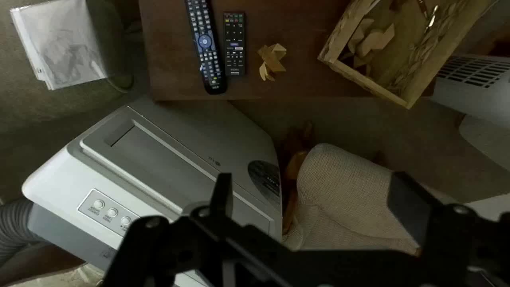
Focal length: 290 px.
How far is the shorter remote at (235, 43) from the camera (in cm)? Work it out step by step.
Actual size: about 4.4 cm
Opposite edges: (224, 43), (245, 43)
Size in pixels = 245 - 224 = 21 px
Depth = focal length * actual size / size in pixels = 290 * 4.4 / 21 = 60.8 cm
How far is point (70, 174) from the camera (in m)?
0.450
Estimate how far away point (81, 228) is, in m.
0.471
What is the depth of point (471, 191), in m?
1.456
